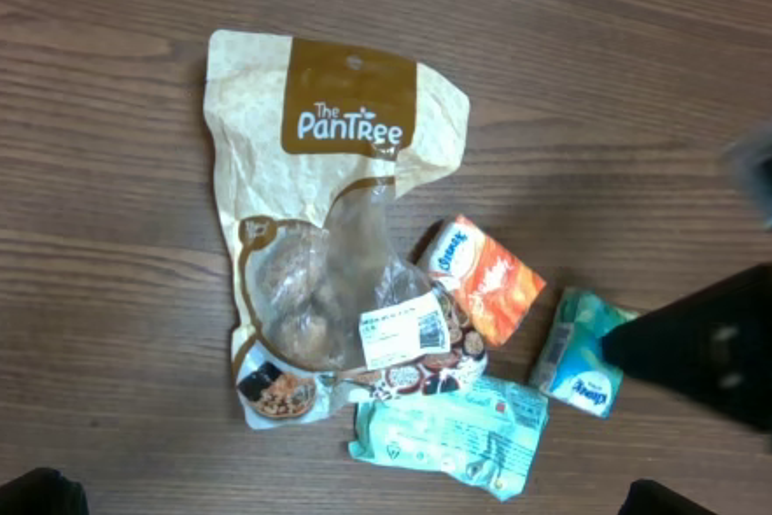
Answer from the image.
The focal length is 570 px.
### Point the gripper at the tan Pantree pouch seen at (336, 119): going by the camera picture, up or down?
up

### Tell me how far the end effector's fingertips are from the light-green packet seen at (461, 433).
approx. 26.3 centimetres

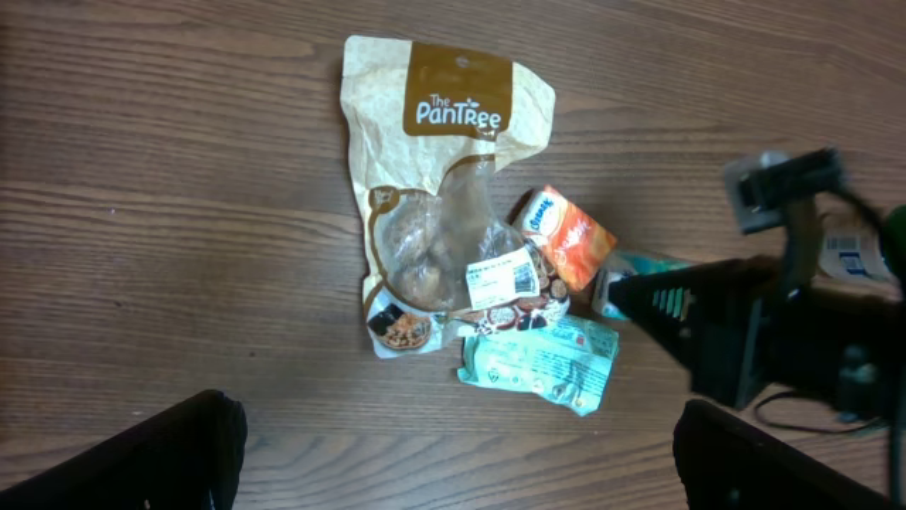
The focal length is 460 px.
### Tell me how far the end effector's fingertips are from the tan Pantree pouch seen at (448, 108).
approx. 22.9 centimetres

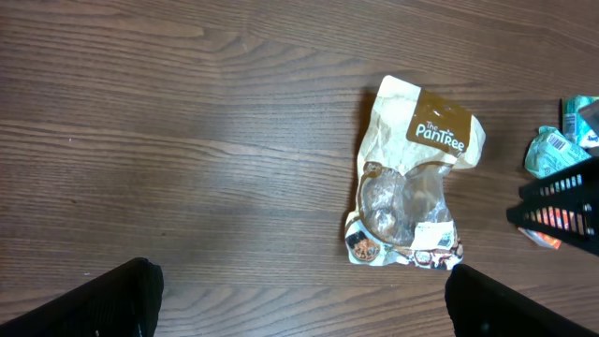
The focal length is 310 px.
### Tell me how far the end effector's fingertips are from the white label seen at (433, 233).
approx. 29.5 centimetres

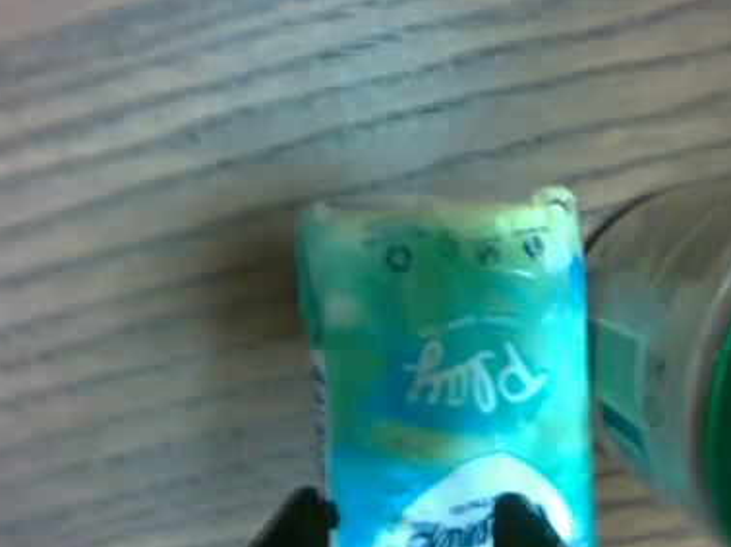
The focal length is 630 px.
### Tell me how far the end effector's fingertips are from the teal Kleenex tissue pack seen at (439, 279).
approx. 3.8 centimetres

